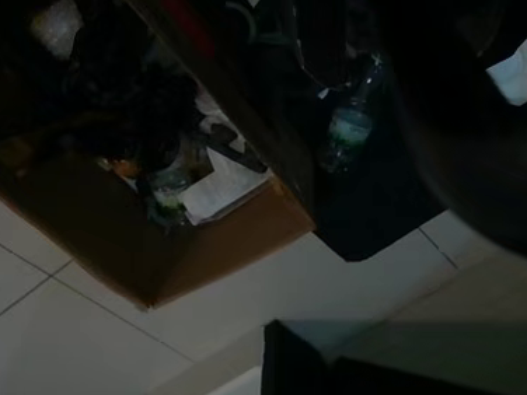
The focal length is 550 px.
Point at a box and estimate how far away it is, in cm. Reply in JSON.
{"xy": [98, 237], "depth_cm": 68.1}
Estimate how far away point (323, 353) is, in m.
1.022
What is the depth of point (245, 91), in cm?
65.8
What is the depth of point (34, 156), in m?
0.556
